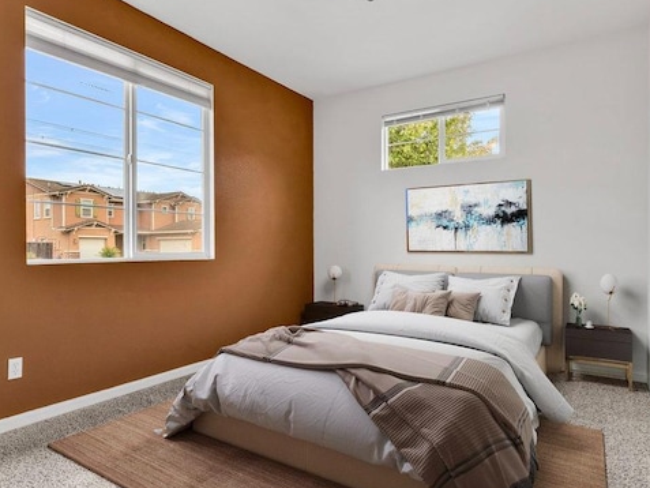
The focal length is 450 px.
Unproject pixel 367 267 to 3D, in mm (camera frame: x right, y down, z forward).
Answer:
(458, 266, 4998)

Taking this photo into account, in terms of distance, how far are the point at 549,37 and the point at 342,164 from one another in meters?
2.26

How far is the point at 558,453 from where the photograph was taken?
247cm

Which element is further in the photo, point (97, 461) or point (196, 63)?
point (196, 63)

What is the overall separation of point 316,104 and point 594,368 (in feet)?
12.8

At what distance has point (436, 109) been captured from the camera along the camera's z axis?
15.2 feet

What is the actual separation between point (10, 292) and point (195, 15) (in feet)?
7.84

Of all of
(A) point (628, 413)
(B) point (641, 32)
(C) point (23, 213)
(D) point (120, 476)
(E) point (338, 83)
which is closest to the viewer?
(D) point (120, 476)

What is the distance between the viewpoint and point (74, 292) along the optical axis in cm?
292

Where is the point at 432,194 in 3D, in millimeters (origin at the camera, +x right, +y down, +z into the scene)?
(1073, -500, 4590)

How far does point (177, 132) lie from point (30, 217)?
4.69 feet

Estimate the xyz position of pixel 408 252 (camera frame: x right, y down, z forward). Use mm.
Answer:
(858, 94, 4736)

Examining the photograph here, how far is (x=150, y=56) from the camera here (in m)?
3.42

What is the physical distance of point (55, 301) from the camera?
2.80 metres

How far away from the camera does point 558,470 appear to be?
2.28m

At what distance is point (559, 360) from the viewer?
3974 mm

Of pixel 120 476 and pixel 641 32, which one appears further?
pixel 641 32

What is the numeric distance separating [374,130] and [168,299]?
286cm

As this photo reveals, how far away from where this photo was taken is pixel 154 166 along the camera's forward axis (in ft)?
11.6

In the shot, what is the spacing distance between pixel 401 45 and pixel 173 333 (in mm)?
3149

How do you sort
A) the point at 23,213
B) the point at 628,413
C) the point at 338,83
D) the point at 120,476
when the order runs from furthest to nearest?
1. the point at 338,83
2. the point at 628,413
3. the point at 23,213
4. the point at 120,476

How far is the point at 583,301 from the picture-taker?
380 centimetres
